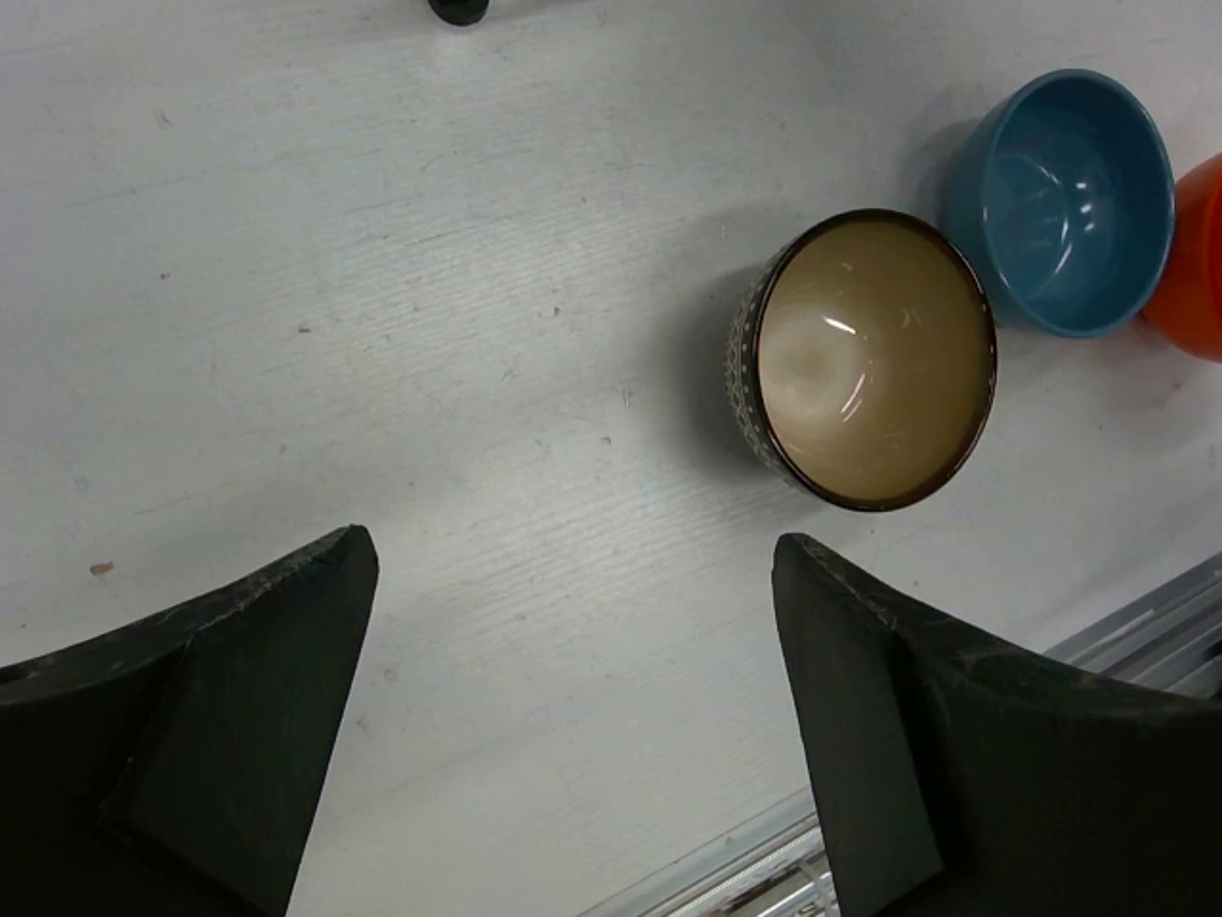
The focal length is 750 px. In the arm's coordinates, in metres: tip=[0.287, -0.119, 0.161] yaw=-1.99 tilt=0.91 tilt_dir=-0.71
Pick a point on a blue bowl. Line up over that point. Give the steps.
Blue bowl: at (1058, 209)
Where the gripper would land: (451, 500)
Gap right in the image ≈ 0.298 m
Gap up in the image ≈ 0.139 m
Image right, in the arm's axes = (cos(yaw), sin(yaw)) = (cos(-1.99), sin(-1.99)) = (-0.407, -0.913)
Image up, in the arm's axes = (-sin(yaw), cos(yaw)) = (0.913, -0.407)
Move = gap right * image right + gap up * image up = 0.298 * (-0.407, -0.913) + 0.139 * (0.913, -0.407) = (0.006, -0.329) m
Goal = tip + move = (0.287, -0.119) + (0.006, -0.329) = (0.293, -0.448) m
Distance to move = sqrt(0.006^2 + (-0.329)^2) = 0.329 m
Lined up already (within 0.02 m)? 0.329 >= 0.02, so no
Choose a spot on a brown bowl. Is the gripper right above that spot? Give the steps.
Brown bowl: at (863, 339)
Where the gripper would land: (451, 500)
Gap right in the image ≈ 0.174 m
Gap up in the image ≈ 0.068 m
Image right, in the arm's axes = (cos(yaw), sin(yaw)) = (cos(-1.99), sin(-1.99)) = (-0.407, -0.913)
Image up, in the arm's axes = (-sin(yaw), cos(yaw)) = (0.913, -0.407)
Move = gap right * image right + gap up * image up = 0.174 * (-0.407, -0.913) + 0.068 * (0.913, -0.407) = (-0.009, -0.187) m
Goal = tip + move = (0.287, -0.119) + (-0.009, -0.187) = (0.278, -0.306) m
Distance to move = sqrt((-0.009)^2 + (-0.187)^2) = 0.187 m
Lined up (within 0.02 m)? 0.187 >= 0.02, so no
